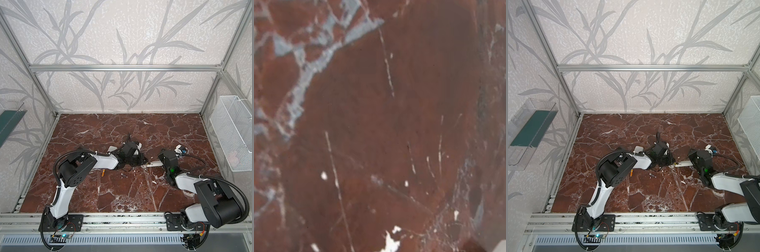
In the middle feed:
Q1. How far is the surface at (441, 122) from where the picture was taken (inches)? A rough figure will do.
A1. It's 6in away.

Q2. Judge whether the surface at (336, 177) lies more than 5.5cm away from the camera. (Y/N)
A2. Y.

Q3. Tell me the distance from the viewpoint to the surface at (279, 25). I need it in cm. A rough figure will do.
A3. Its depth is about 8cm.

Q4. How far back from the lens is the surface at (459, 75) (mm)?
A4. I'd estimate 162mm.

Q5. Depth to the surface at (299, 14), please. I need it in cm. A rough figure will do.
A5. Looks like 9cm.

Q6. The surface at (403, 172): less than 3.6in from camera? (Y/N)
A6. N.

